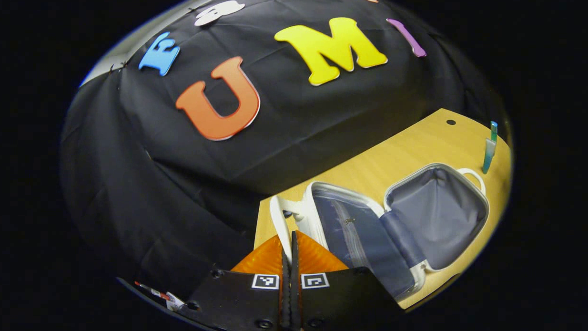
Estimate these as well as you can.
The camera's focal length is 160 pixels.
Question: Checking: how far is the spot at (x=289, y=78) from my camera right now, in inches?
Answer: 16.6 inches

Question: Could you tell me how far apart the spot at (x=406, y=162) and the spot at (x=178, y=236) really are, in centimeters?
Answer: 89.6 centimeters

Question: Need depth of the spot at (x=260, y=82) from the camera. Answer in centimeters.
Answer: 42.3 centimeters

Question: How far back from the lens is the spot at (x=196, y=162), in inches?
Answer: 19.9 inches

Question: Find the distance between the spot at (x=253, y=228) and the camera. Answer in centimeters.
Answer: 68.7 centimeters

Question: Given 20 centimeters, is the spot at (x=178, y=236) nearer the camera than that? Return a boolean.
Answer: false

